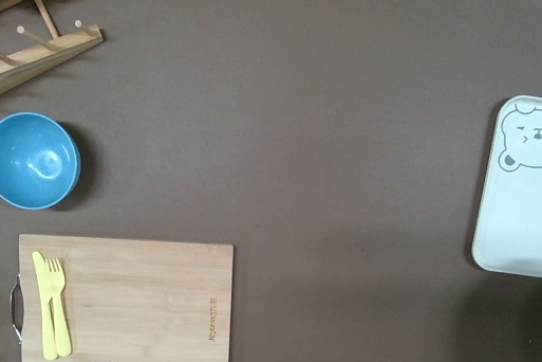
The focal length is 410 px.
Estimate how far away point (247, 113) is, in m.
0.615
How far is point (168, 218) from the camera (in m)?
0.633
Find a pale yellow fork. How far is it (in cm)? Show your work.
Pixel: (62, 343)
Opposite edges: (54, 259), (65, 355)
Span in pixels = √((65 - 54)² + (355 - 259)²) = 97 px
Physical span ≈ 15.4 cm
Distance = focal length · physical span / span in pixels = 410 · 15.4 / 97 = 65.1 cm
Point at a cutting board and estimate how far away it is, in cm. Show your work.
Pixel: (147, 303)
Opposite edges: (25, 307), (229, 318)
Span in pixels = √((229 - 25)² + (318 - 307)²) = 204 px
Physical span ≈ 32.3 cm
Distance = focal length · physical span / span in pixels = 410 · 32.3 / 204 = 64.9 cm
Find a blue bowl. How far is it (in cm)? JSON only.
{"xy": [30, 155], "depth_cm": 60.3}
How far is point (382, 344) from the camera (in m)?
0.658
